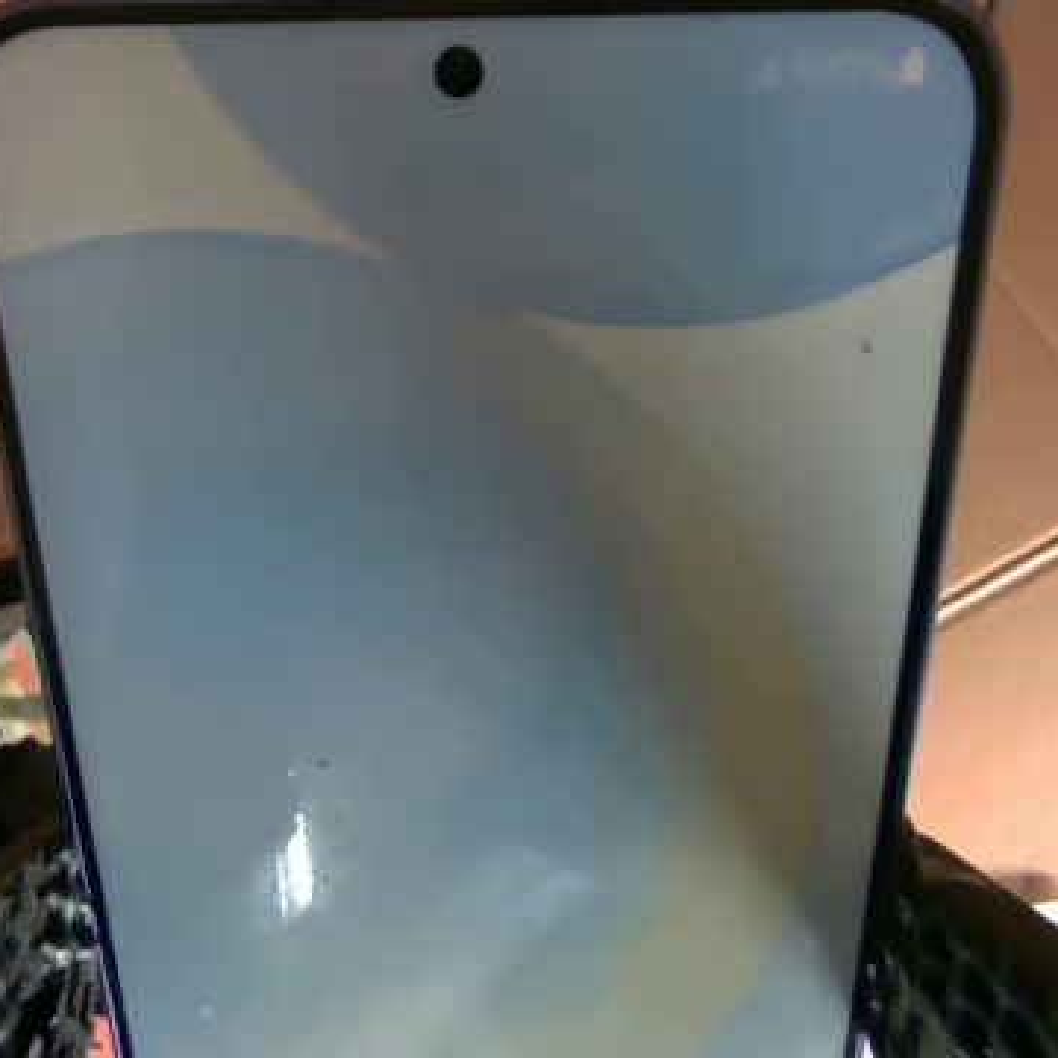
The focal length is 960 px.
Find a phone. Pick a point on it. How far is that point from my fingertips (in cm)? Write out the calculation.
Where the fingertips would meet: pixel (493, 869), depth ~ 9.5 cm
Phone: pixel (477, 283), depth ~ 7.1 cm
Forward = object depth - fingertip depth = 7.1 - 9.5 = -2.4 cm
Right of the fingertips ~ -0.1 cm
Down from the fingertips ~ -5.2 cm
Distance = sqrt(forward**2 + right**2 + down**2) = sqrt((-2.4)**2 + (-0.1)**2 + (-5.2)**2) = 5.7 cm
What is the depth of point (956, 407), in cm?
7.0
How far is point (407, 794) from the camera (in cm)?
8.4
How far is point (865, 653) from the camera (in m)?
0.078
